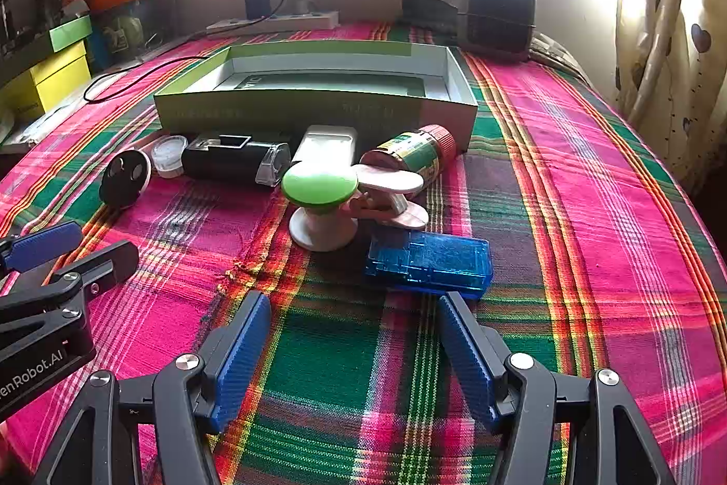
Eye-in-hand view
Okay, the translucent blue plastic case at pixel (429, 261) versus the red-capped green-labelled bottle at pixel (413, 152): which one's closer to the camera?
the translucent blue plastic case

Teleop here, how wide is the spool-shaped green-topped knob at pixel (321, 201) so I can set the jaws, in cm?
~3.3 centimetres

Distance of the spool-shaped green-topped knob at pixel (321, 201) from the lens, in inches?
~5.0 inches

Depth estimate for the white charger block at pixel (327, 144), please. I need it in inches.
~7.0 inches

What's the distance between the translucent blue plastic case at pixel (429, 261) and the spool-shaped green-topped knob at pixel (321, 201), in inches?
~2.0 inches

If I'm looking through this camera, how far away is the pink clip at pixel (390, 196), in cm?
~13.9 centimetres

